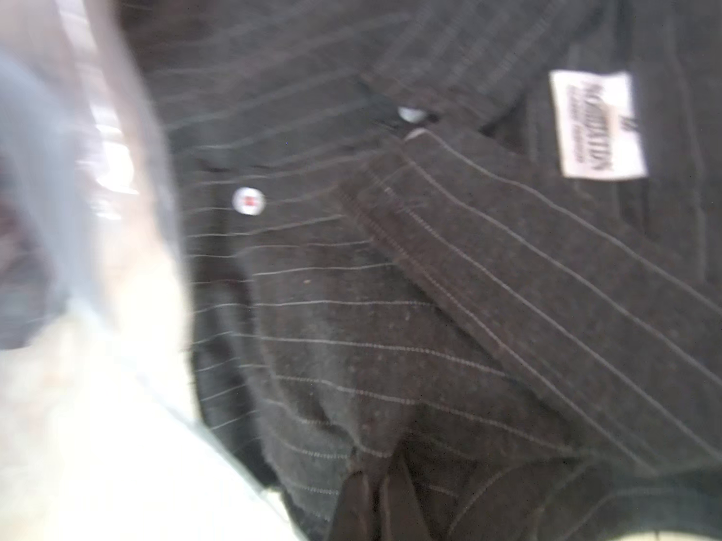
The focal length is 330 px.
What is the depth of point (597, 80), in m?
0.10
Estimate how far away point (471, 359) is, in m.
0.11
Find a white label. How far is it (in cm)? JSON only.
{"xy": [596, 122], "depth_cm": 9.7}
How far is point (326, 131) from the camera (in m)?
0.13
